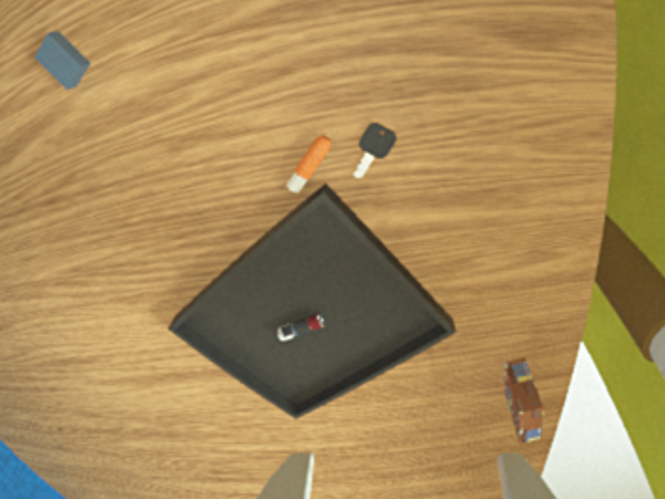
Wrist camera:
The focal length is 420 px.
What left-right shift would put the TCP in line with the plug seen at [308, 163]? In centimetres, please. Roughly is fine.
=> left by 7 cm
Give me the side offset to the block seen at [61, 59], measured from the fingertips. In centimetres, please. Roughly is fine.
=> left by 28 cm
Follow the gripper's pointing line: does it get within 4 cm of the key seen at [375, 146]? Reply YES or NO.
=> YES
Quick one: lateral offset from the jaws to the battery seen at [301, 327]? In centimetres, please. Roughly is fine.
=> left by 9 cm
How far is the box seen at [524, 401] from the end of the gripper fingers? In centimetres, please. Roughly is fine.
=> around 35 cm
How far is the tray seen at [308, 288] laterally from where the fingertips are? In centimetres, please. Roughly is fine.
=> left by 8 cm
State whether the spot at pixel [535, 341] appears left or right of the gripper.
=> right
